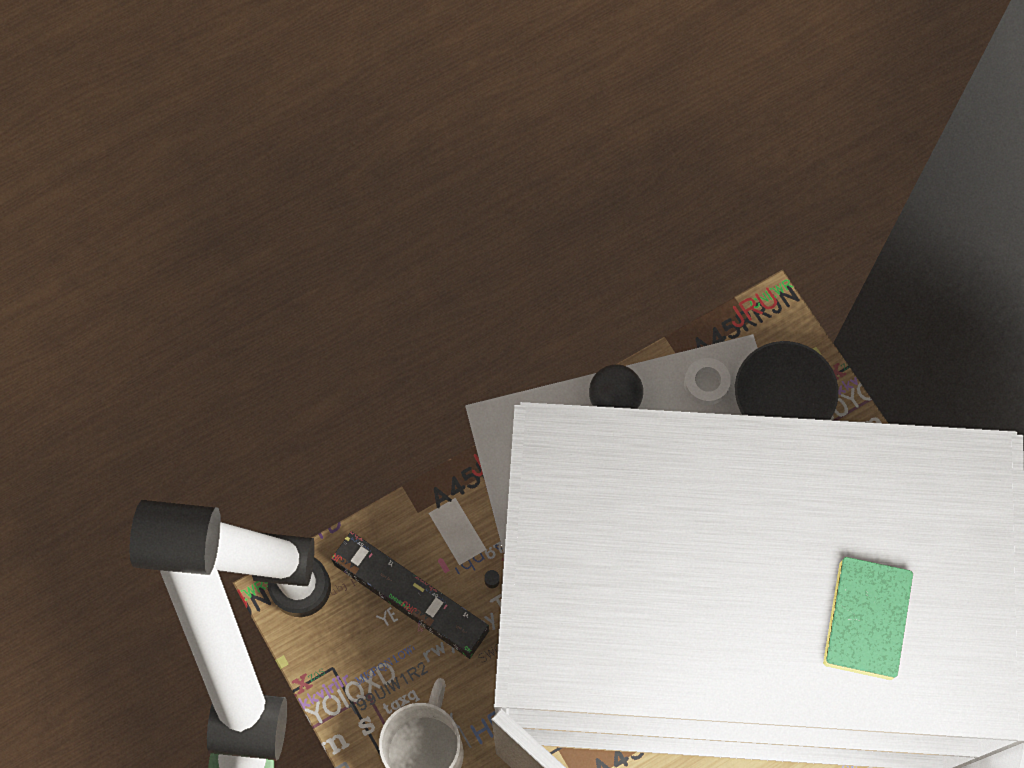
Camera distance of the bowl located at (786, 383)?
Answer: 2.16 m
Estimate how far from the lens the sponge located at (868, 618) is.
Answer: 1.72 m
Point (728, 509) is it farther from camera than the ball located at (616, 388)?
Answer: no
